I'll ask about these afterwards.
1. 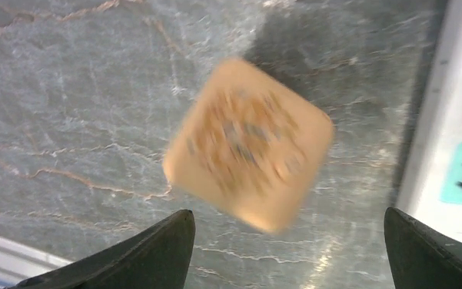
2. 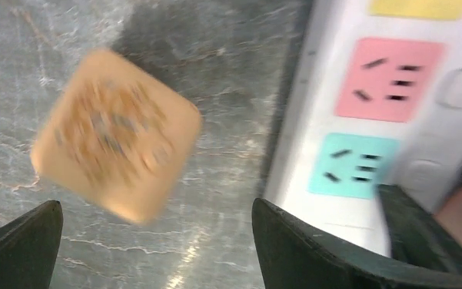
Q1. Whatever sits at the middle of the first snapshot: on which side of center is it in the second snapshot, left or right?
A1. Left.

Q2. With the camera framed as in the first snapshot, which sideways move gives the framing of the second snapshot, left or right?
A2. Right.

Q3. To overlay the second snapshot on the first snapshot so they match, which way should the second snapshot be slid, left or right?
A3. Right.

